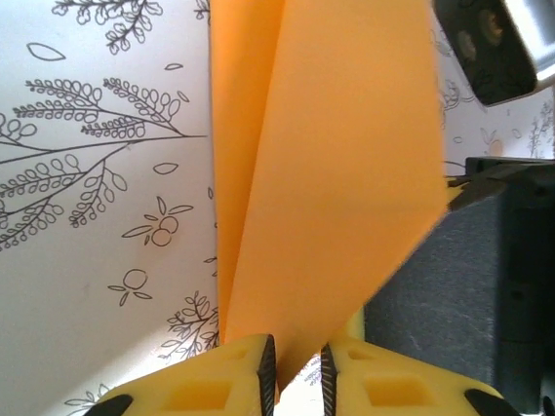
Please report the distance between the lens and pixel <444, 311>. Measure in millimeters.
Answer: 88 millimeters
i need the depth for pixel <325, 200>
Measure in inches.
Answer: 3.6 inches
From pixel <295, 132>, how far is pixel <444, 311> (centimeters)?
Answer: 5.7 centimeters
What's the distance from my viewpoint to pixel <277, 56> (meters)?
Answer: 0.108 meters
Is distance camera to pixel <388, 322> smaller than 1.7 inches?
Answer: no
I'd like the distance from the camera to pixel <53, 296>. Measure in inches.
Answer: 3.6 inches
